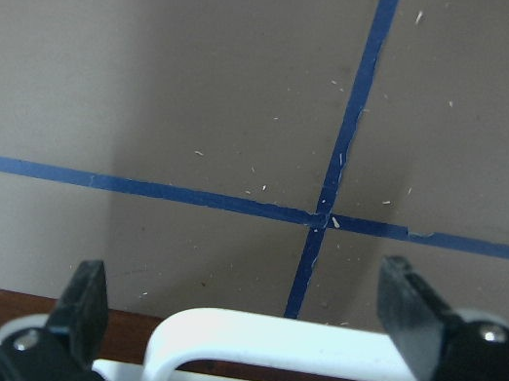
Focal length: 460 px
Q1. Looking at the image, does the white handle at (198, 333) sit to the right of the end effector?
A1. No.

